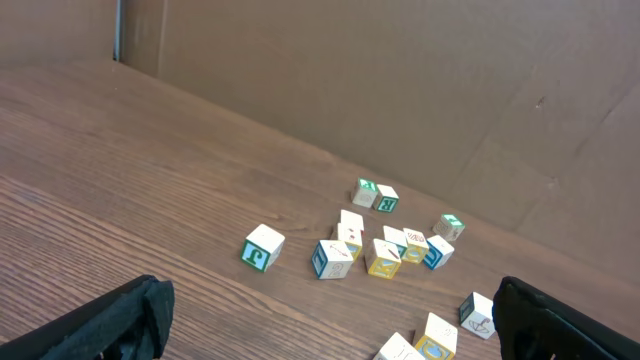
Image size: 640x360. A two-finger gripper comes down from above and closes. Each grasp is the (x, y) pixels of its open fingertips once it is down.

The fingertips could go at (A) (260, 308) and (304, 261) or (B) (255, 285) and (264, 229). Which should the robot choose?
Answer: B

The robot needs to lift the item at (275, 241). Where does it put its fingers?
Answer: [[239, 241], [283, 267]]

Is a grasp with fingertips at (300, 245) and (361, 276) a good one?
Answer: Yes

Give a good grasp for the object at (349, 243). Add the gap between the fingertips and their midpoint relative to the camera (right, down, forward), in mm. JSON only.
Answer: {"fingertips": [[324, 234], [357, 264]], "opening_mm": 53, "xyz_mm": [23, 79, 379]}

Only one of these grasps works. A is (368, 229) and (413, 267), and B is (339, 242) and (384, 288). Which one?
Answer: A

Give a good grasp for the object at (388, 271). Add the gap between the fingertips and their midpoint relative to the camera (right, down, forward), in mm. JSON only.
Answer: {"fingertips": [[367, 232], [404, 267]], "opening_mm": 65, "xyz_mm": [81, 86, 410]}

